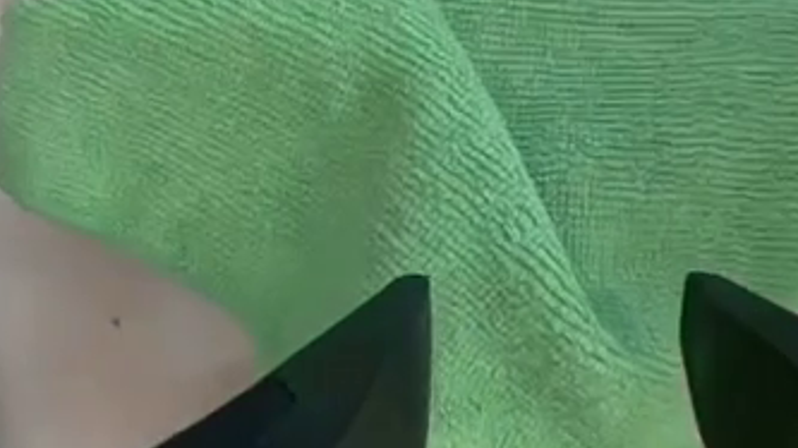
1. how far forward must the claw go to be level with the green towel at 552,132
The green towel at 552,132 is 54 millimetres ahead.
